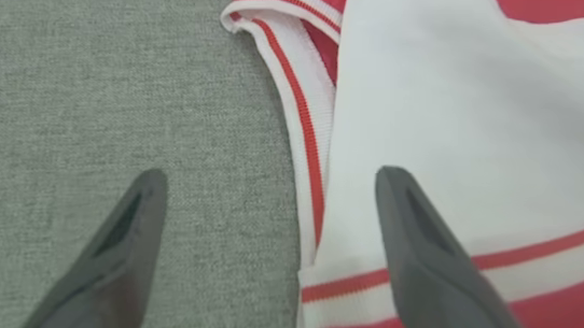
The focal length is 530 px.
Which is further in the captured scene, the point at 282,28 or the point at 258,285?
the point at 282,28

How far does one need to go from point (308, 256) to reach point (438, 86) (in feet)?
0.24

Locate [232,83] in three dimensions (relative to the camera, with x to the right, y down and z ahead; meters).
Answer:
(-0.020, -0.027, 0.178)

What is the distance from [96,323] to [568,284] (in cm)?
12.3

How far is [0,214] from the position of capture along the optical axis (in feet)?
0.47

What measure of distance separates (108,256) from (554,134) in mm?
143

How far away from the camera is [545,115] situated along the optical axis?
0.559 ft

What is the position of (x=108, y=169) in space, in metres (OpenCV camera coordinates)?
(-0.055, 0.002, 0.154)

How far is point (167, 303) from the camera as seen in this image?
0.14m

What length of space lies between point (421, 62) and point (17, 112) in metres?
0.13

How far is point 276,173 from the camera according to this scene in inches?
6.30

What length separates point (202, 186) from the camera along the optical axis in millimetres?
155

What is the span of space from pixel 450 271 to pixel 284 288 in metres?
0.07

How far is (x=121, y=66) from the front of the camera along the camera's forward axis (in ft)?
0.58

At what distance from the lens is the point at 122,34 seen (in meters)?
0.19

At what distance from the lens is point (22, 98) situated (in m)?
0.17

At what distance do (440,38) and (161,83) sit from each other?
97 mm

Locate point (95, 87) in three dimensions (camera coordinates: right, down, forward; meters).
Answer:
(-0.065, -0.025, 0.171)

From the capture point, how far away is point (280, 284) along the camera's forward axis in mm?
142
